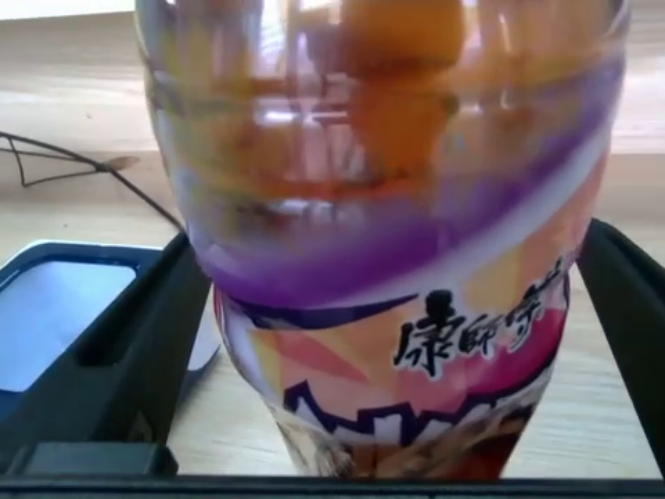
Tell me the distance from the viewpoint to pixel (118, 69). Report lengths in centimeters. 53.4 centimeters.
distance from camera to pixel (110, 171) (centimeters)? 54.5 centimeters.
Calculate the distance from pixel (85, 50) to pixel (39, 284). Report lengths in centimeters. 41.1 centimeters.
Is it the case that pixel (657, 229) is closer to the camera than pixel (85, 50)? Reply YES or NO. YES.
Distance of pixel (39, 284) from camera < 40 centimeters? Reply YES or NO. YES.
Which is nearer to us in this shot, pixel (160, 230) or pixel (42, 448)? Pixel (42, 448).
